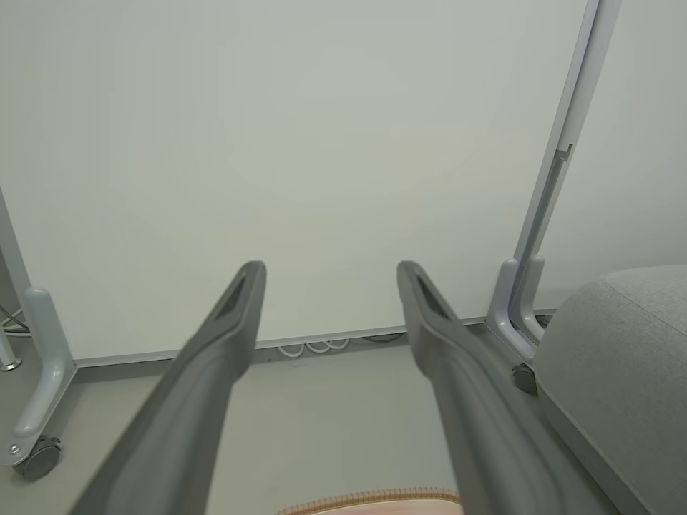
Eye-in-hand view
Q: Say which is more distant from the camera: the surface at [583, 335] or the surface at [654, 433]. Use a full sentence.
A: Of the surface at [583, 335] and the surface at [654, 433], the more distant from the viewpoint is the surface at [583, 335].
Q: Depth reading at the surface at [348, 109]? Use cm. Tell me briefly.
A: From the lens, the surface at [348, 109] is about 57.2cm away.
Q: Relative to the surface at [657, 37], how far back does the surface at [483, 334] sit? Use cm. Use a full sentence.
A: The distance from the camera to the surface at [483, 334] exceeds that to the surface at [657, 37] by 28.3cm.
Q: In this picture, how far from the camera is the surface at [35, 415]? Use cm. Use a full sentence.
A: Looking through the camera, the surface at [35, 415] is about 55.4cm away.
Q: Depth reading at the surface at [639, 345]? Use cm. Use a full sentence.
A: The distance from the camera to the surface at [639, 345] is 46.8cm.
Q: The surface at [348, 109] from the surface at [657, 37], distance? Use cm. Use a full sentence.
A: The 3D distance between the surface at [348, 109] and the surface at [657, 37] comes to 63.6cm.
